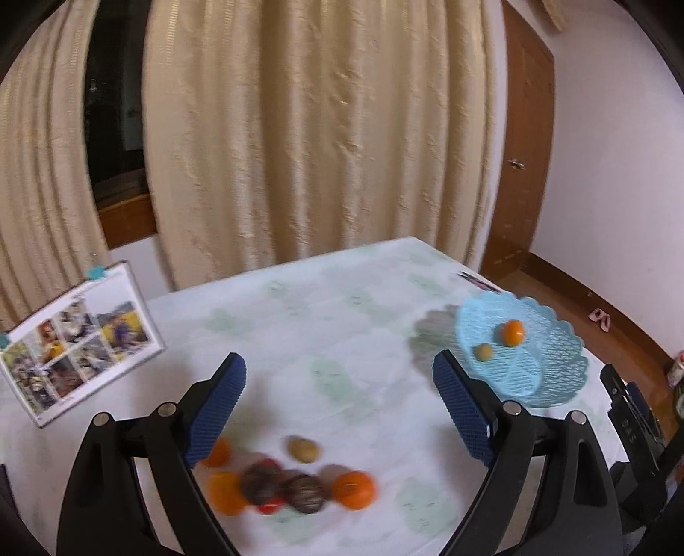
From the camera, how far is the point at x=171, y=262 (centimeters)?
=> About 54.1 centimeters.
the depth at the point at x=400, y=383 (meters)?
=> Approximately 0.298 meters.
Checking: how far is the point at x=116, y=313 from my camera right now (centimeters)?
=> 26.6 centimeters from the camera.
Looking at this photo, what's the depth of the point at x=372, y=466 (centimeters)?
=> The camera is 21.0 centimeters from the point at x=372, y=466.
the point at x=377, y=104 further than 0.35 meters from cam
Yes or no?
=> Yes
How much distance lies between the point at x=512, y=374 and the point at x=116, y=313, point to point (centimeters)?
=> Approximately 55.7 centimeters.
